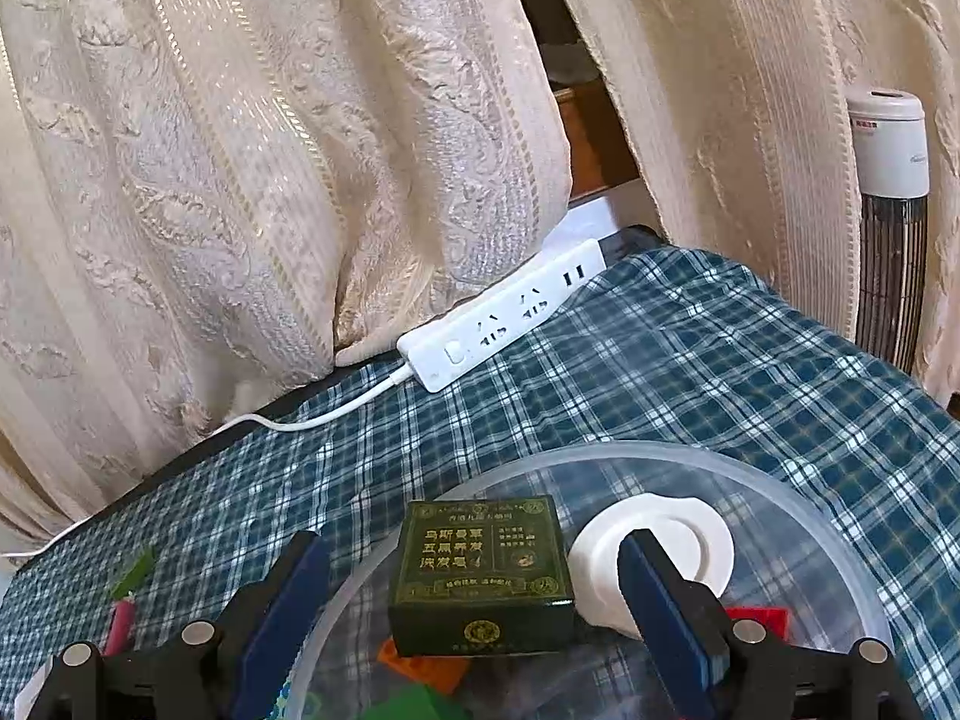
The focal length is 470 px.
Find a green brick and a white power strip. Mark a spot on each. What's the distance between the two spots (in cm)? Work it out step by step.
Green brick: at (412, 708), depth ≈ 14.3 cm
White power strip: at (441, 351), depth ≈ 35.3 cm
Difference in the image plane ≈ 15.2 cm
Depth difference = 35.3 - 14.3 = 21.0 cm
Straight-line distance = sqrt(difference in the image plane^2 + depth difference^2) = sqrt(15.2^2 + 21.0^2) = 25.9 cm
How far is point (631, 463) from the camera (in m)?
0.195
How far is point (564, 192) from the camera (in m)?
0.329
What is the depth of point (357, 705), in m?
0.185
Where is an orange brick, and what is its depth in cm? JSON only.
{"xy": [441, 674], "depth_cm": 16.8}
